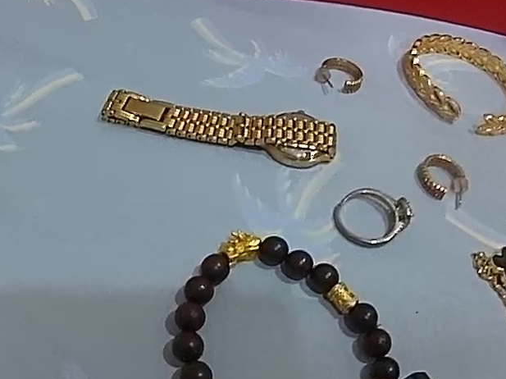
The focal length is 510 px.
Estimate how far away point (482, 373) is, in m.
0.122
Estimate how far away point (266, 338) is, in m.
0.130
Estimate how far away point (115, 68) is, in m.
0.188
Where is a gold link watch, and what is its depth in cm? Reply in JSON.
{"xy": [294, 139], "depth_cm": 16.1}
